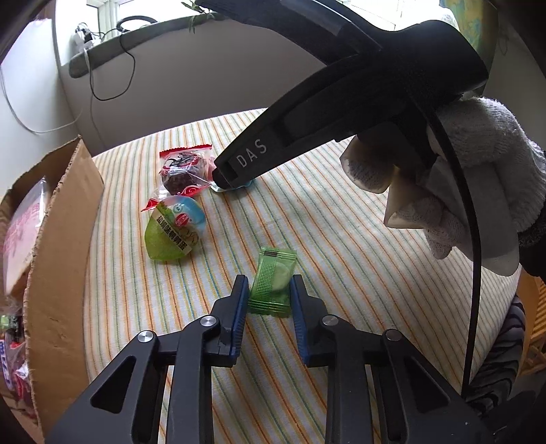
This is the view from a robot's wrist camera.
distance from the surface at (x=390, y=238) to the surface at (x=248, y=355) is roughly 5.4 inches
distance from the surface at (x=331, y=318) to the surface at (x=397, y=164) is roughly 3.2 inches
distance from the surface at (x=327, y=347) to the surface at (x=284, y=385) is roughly 1.9 inches
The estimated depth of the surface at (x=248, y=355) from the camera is 4.0 inches.
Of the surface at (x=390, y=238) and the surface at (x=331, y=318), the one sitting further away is the surface at (x=390, y=238).
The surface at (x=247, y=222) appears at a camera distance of 6.2 inches.
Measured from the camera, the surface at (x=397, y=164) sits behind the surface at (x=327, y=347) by 0.9 inches.
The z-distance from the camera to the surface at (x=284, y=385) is 3.6 inches.
